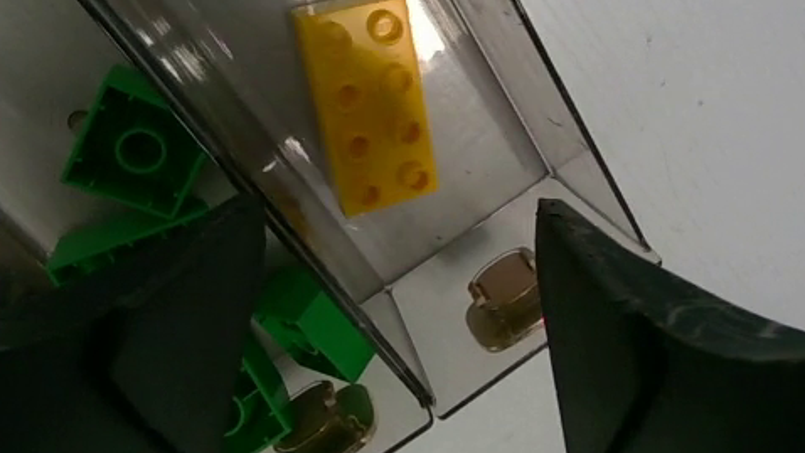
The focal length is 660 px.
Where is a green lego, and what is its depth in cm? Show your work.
Pixel: (135, 155)
Edges: (85, 119), (196, 175)
Apparent span = √((196 − 85)² + (175 − 119)²) = 124 px
Physical span ≈ 3.2 cm
Depth = focal length × physical span ÷ apparent span = 660 × 3.2 ÷ 124 = 17.0 cm
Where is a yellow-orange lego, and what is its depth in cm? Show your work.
Pixel: (356, 39)
Edges: (317, 113), (422, 89)
Apparent span = √((422 − 317)² + (113 − 89)²) = 108 px
Physical span ≈ 3.3 cm
Depth = focal length × physical span ÷ apparent span = 660 × 3.3 ÷ 108 = 20.2 cm
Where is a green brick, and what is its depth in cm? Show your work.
Pixel: (90, 248)
Edges: (47, 267), (198, 200)
Apparent span = √((198 − 47)² + (267 − 200)²) = 165 px
Physical span ≈ 4.6 cm
Depth = focal length × physical span ÷ apparent span = 660 × 4.6 ÷ 165 = 18.4 cm
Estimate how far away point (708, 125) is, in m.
0.26
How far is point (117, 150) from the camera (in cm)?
17.9
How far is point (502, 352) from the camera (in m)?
0.20
